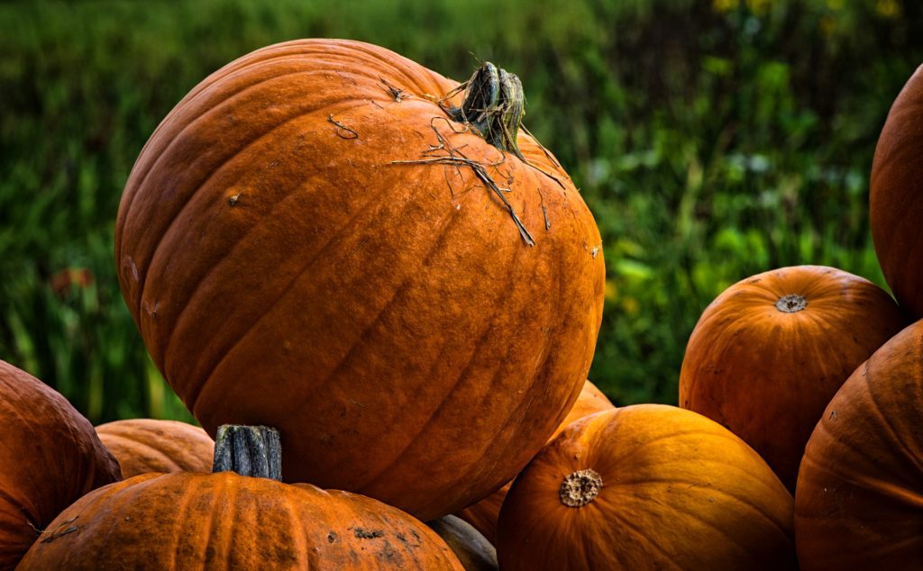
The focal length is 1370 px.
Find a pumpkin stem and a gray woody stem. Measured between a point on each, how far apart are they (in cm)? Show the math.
Pumpkin stem: pixel (493, 107), depth ≈ 98.7 cm
Gray woody stem: pixel (248, 451), depth ≈ 90.1 cm
Gap in the image plane ≈ 28.9 cm
Depth gap = 98.7 - 90.1 = 8.6 cm
Total distance = sqrt(gap in the image plane^2 + depth gap^2) = sqrt(28.9^2 + 8.6^2) = 30.2 cm
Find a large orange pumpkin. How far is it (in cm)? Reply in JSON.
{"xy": [362, 272], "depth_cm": 90.7}
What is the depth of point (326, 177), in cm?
92.1
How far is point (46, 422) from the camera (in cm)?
98.0
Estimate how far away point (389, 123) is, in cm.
94.9
